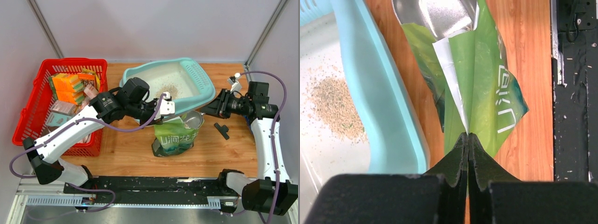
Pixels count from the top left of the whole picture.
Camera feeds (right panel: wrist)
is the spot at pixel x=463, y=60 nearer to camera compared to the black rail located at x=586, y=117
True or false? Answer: True.
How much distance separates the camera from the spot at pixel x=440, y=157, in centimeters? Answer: ~42.4 cm.
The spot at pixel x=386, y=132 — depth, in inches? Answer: ~11.5 in.
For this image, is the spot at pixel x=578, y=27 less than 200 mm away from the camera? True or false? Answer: False.
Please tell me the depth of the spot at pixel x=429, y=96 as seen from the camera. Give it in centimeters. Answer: ~43.4 cm.
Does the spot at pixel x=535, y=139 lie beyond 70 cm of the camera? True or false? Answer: False.
